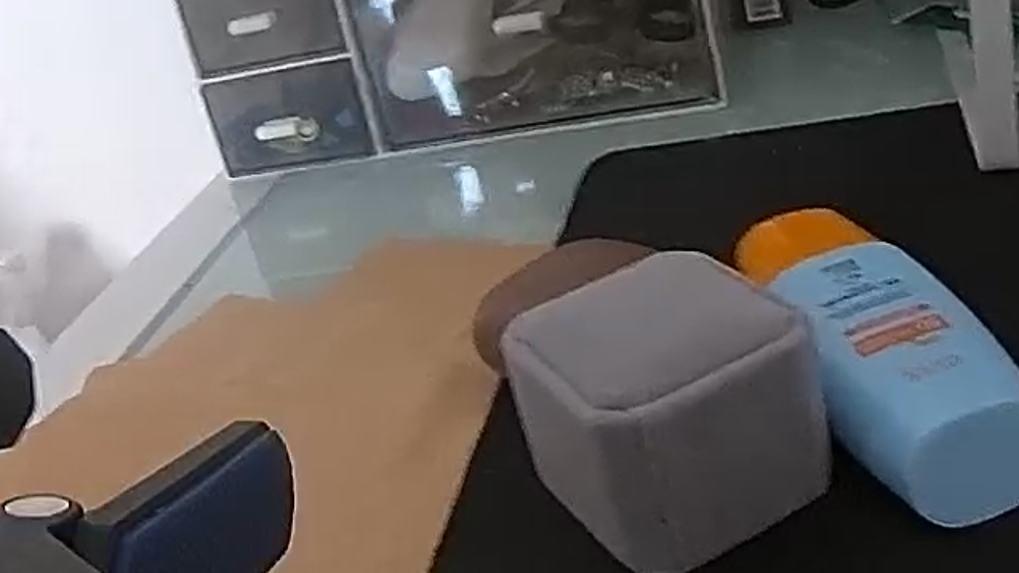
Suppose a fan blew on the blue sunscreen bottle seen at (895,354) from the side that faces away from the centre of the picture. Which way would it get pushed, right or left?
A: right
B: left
B
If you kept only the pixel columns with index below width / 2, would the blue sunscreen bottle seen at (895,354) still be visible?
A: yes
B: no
B
